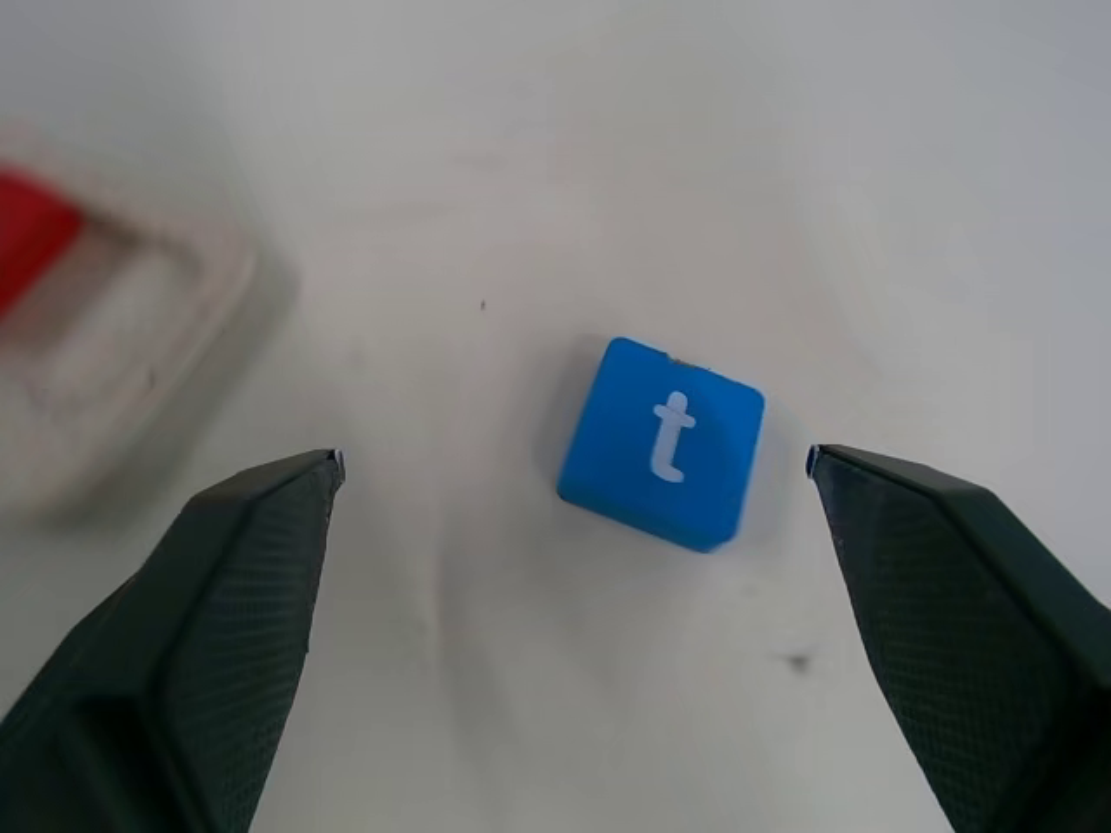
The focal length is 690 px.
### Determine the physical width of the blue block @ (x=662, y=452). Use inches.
1.3 in

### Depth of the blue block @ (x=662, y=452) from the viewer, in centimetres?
13.0 cm

